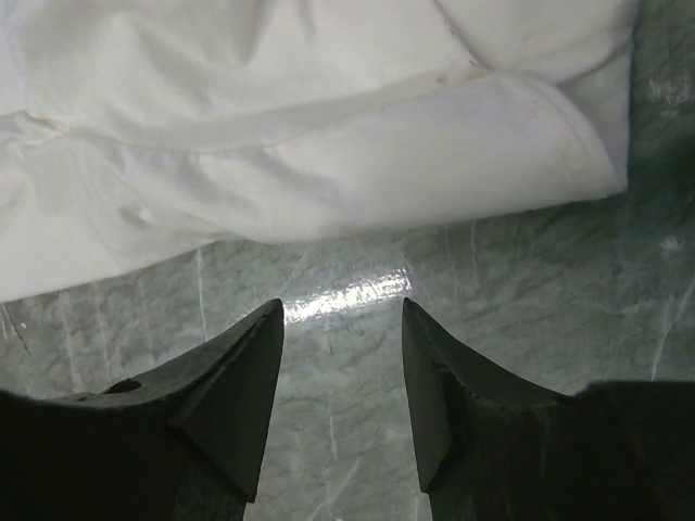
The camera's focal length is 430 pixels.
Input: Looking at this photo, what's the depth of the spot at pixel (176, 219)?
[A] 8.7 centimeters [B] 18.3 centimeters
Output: B
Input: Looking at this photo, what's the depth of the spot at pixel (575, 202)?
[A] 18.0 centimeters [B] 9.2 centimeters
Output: A
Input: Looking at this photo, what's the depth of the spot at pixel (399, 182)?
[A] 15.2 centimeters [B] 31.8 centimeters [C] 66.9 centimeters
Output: A
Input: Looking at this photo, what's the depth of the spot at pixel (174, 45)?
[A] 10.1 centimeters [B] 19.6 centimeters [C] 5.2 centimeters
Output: B
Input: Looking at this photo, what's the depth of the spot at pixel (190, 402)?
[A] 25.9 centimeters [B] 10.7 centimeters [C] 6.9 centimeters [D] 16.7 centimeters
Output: C
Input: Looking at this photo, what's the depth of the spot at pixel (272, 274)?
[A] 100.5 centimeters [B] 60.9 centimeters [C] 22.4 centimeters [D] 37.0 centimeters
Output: C
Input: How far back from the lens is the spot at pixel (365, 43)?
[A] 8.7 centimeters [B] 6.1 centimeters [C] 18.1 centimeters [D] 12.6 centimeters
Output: C
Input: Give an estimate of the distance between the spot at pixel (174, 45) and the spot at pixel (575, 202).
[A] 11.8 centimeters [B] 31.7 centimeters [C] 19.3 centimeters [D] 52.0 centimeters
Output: C
